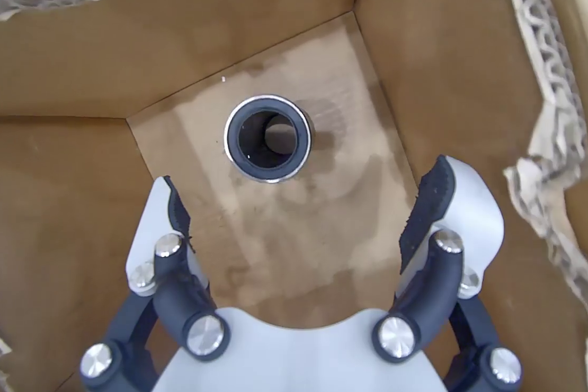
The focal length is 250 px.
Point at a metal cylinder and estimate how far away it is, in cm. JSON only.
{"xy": [282, 148], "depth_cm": 21.6}
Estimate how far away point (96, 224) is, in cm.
16.1
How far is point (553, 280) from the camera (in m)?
0.08
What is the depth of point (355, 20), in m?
0.20
